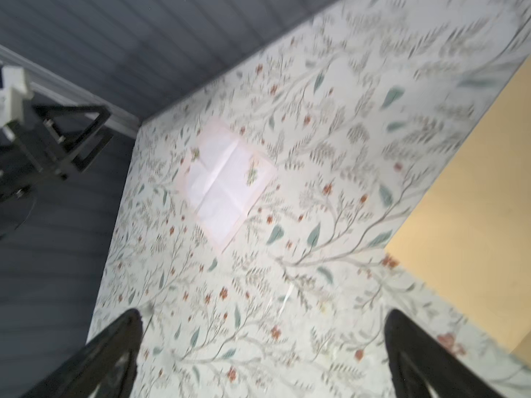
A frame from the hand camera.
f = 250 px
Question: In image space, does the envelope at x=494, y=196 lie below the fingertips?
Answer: No.

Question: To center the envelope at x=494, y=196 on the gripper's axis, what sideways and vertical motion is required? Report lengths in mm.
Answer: Move the gripper 207 mm to the right and 21 mm down.

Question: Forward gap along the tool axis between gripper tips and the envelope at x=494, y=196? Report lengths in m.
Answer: Still 0.125 m.

